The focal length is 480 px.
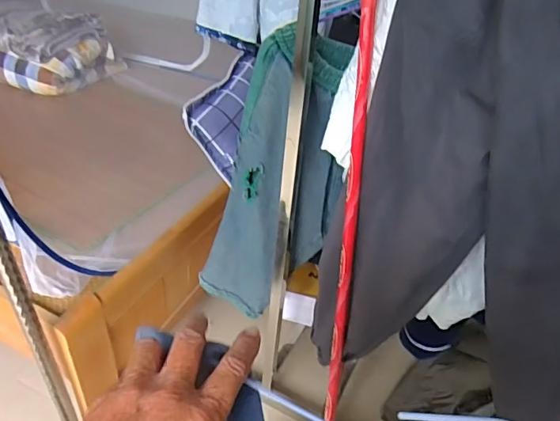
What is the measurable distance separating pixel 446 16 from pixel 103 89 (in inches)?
56.80

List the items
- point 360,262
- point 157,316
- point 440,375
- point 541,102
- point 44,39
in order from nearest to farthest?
point 541,102 < point 360,262 < point 157,316 < point 440,375 < point 44,39

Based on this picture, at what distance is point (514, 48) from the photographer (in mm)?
532

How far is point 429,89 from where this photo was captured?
618 mm

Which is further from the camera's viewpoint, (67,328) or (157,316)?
(157,316)

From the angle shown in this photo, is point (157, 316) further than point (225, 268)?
Yes

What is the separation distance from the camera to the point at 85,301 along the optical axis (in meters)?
0.937

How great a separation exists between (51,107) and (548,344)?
1.619 meters

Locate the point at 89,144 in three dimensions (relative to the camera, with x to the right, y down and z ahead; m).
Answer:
(-0.597, -0.207, 1.503)

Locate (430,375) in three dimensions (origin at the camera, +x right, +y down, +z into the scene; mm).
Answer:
(417, 457, 1326)

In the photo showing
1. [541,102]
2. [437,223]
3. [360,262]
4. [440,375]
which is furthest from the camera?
[440,375]

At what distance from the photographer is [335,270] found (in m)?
0.852

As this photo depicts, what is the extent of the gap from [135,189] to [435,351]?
0.910 m

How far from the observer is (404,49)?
602 mm

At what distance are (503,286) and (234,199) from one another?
0.526 meters

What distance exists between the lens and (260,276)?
3.509 ft

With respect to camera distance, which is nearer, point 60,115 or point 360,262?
point 360,262

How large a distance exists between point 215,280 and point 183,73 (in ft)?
3.521

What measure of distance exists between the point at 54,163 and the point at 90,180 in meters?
0.131

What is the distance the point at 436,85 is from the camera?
0.615 metres

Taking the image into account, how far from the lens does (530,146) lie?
571mm

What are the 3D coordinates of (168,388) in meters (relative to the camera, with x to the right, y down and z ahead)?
(-0.060, 0.095, 0.256)

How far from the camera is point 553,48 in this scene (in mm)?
529
